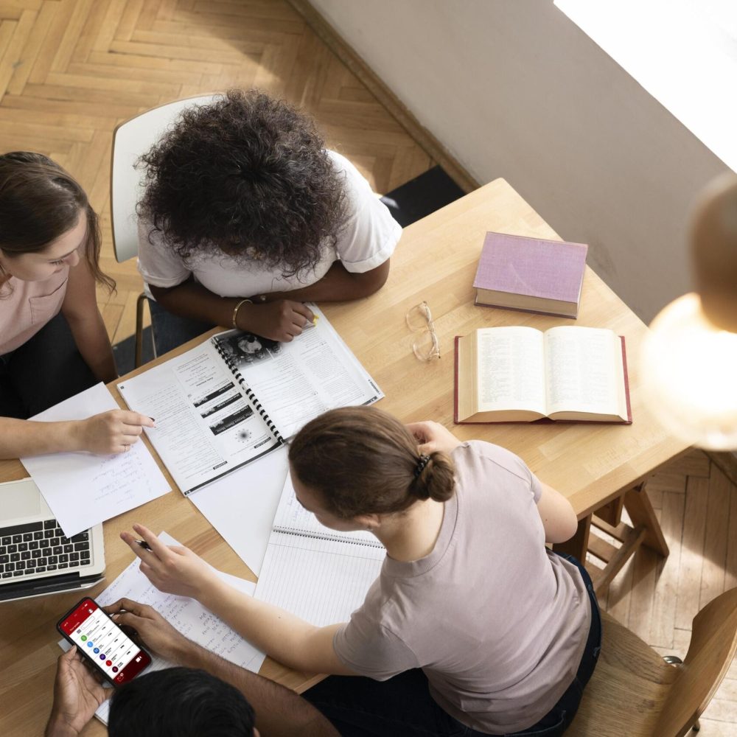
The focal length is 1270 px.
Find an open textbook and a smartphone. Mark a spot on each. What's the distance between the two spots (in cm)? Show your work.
Open textbook: pixel (244, 397), depth ~ 213.5 cm
Smartphone: pixel (102, 642), depth ~ 190.5 cm
Difference across the image ~ 40.8 cm
Depth difference = 213.5 - 190.5 = 23.0 cm
Total distance = sqrt(difference across the image**2 + depth difference**2) = sqrt(40.8**2 + 23.0**2) = 46.8 cm
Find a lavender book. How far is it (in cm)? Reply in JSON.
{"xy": [531, 274], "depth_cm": 217.2}
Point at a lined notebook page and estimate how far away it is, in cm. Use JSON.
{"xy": [315, 565], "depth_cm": 197.8}
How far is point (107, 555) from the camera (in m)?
1.99
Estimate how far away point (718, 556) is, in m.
2.62
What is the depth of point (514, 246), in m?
2.21
